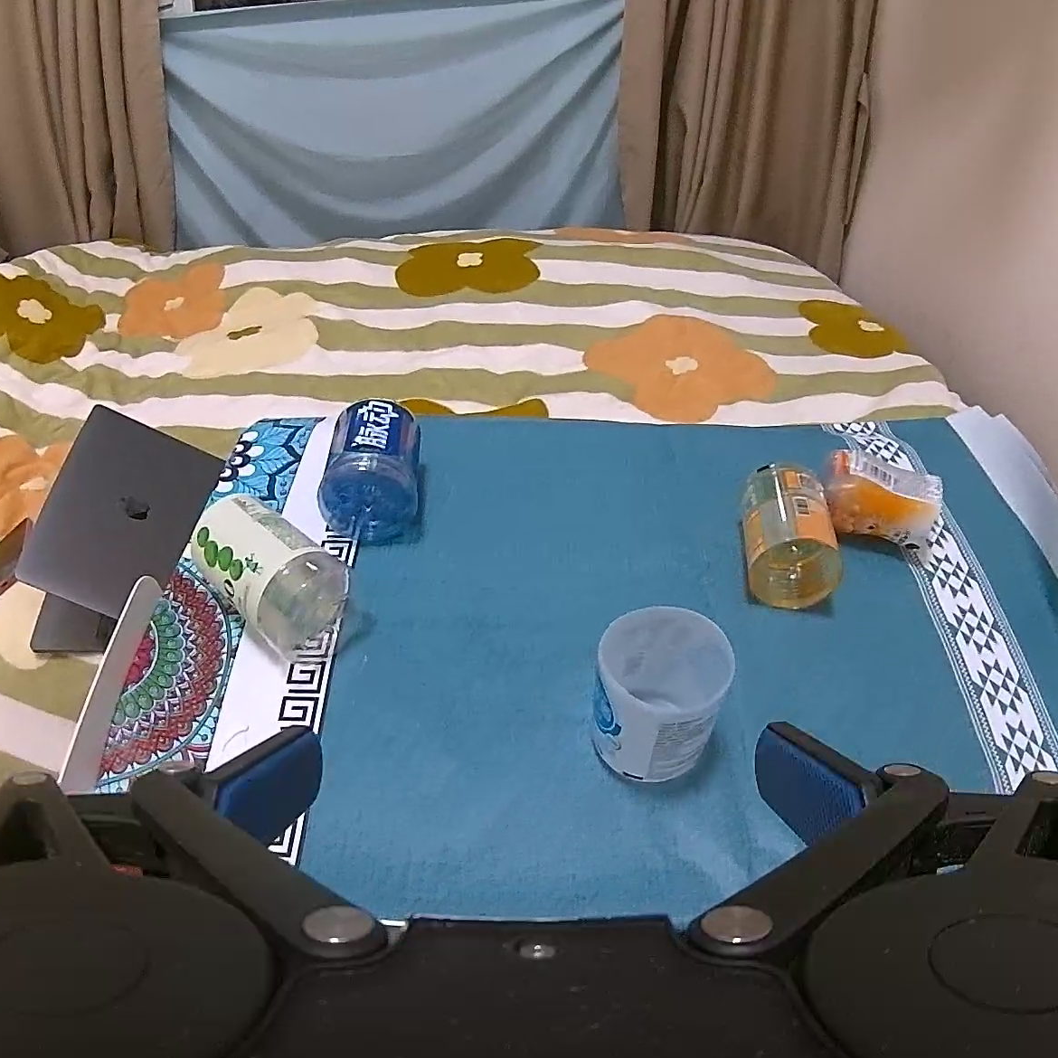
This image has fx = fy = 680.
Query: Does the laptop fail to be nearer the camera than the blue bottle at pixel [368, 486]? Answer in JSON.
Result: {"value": "yes"}
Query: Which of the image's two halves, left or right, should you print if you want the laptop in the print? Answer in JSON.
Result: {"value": "left"}
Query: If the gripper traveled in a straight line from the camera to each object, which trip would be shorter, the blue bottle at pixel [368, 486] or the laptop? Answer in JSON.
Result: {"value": "the blue bottle"}
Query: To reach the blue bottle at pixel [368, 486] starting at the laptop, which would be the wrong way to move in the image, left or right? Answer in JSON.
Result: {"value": "left"}
